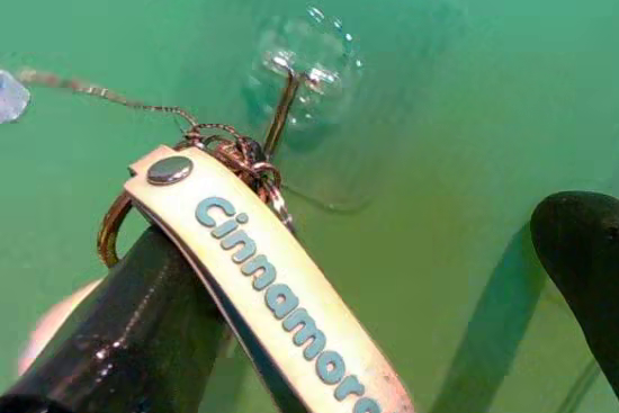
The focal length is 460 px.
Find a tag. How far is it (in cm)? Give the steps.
Position in the image: (271, 293)
Opposite edges: (234, 331), (317, 268)
Size in the image = √((317 − 234)² + (331 − 268)²) = 104 px
Real size ≈ 1.6 cm
Depth = focal length × real size ÷ size in the image = 460 × 1.6 ÷ 104 = 7.1 cm
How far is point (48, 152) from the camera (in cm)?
11.9
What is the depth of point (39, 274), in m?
0.131
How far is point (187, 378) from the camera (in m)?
0.070
